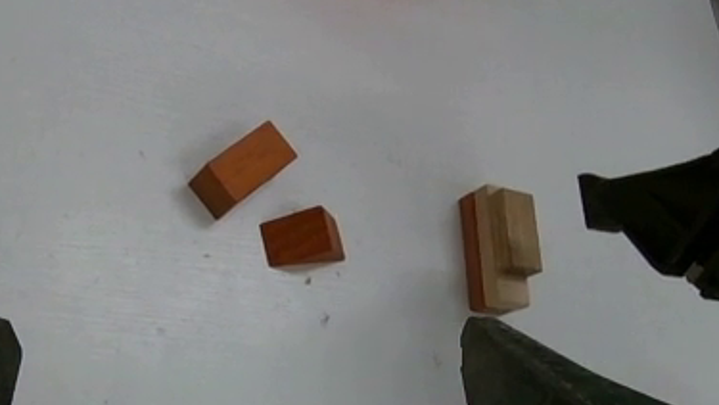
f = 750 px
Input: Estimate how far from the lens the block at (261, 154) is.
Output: Somewhere near 45.7 cm.
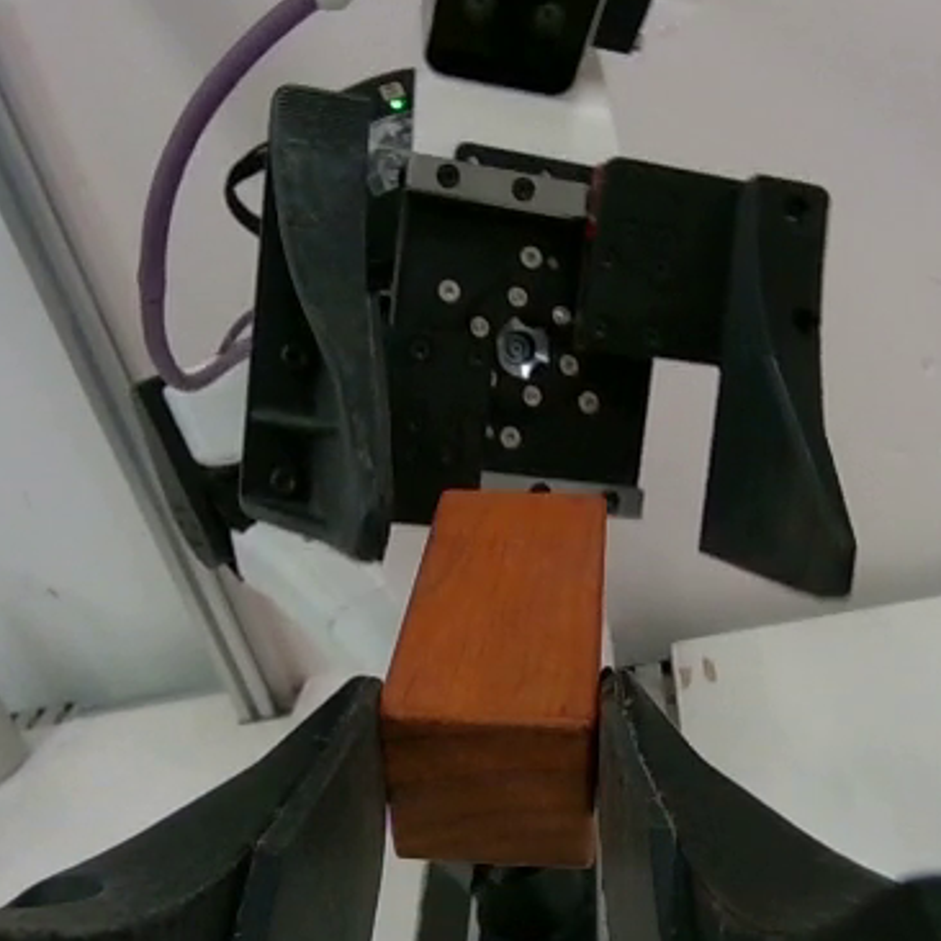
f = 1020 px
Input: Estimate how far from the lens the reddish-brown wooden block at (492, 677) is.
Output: Somewhere near 14.6 cm.
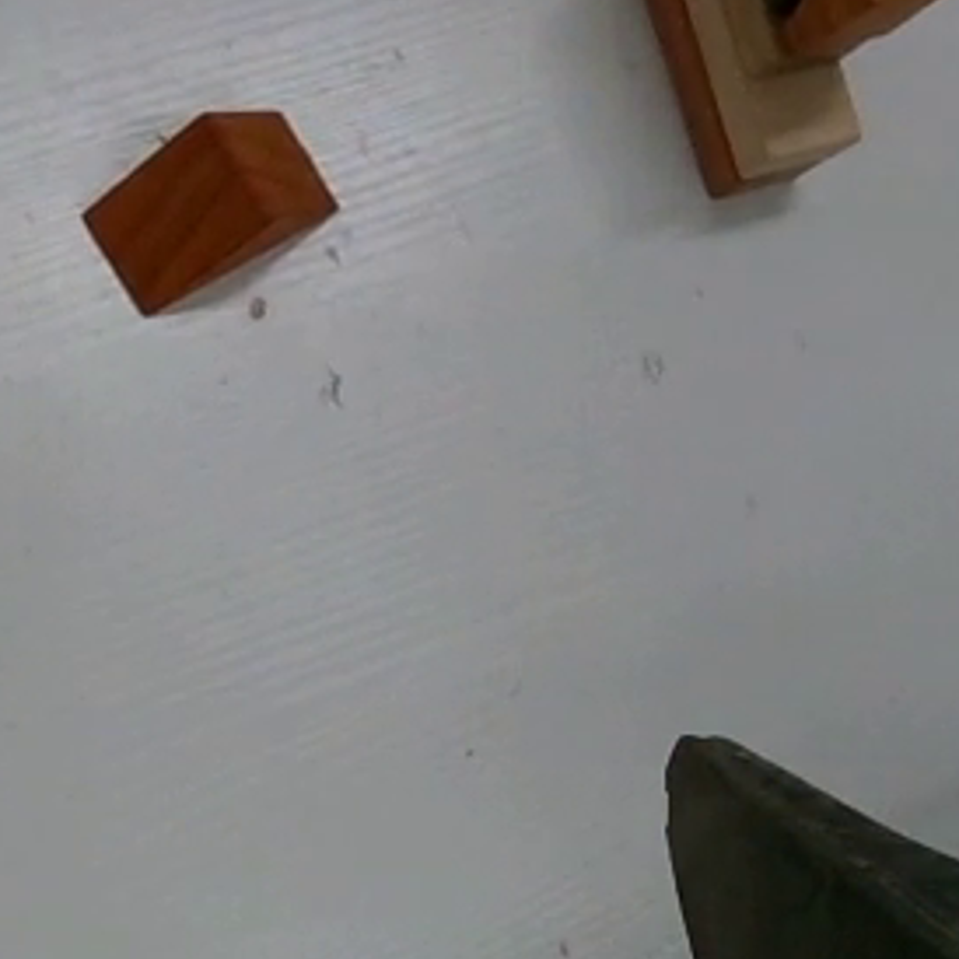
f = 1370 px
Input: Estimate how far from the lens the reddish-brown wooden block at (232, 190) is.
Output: Somewhere near 30.9 cm.
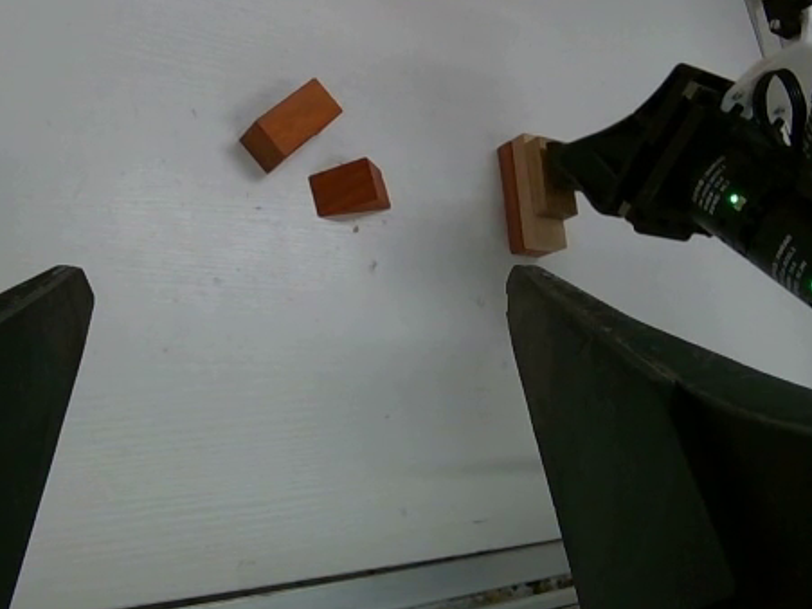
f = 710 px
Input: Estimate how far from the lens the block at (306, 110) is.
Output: Somewhere near 45.1 cm.
